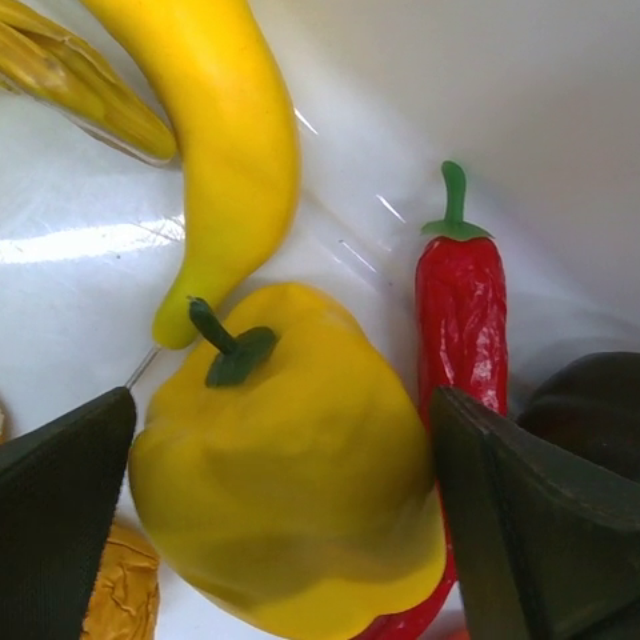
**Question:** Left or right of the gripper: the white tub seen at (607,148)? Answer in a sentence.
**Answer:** In the photo, the white tub seen at (607,148) is found to the right of the gripper.

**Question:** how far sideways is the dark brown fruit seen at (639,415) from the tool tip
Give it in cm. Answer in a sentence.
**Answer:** The sideways correction needed to align the end effector with the dark brown fruit seen at (639,415) is 9.0 cm right.

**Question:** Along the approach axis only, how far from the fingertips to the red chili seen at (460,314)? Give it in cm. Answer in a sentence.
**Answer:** The gripper's remaining advance to be level with the red chili seen at (460,314) is 2.2 cm.

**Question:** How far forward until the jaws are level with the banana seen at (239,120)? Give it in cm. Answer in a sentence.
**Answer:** Projected onto the approach axis, the distance from the fingertips to the banana seen at (239,120) comes to 4.4 cm.

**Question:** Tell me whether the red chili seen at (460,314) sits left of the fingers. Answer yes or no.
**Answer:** no

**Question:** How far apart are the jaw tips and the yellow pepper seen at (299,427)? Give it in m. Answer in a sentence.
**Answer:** Measured at the fingertips, my distance to the yellow pepper seen at (299,427) is 0.038 m.

